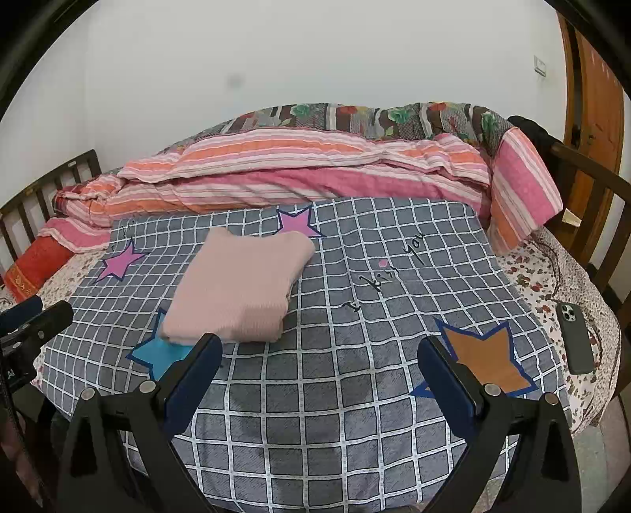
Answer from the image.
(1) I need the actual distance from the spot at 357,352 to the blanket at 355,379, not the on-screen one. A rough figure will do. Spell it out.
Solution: four centimetres
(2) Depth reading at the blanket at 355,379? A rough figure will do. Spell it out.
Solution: twenty-five centimetres
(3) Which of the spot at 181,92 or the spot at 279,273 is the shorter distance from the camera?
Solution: the spot at 279,273
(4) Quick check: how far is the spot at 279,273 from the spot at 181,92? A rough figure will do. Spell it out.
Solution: eighty-seven centimetres
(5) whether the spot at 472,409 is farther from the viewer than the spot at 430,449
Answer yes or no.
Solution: no
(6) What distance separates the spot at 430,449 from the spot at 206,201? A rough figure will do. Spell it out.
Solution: sixty-seven centimetres
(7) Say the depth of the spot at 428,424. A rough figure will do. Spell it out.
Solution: twenty-one centimetres
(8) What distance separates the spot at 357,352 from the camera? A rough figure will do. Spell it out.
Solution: twenty-eight centimetres
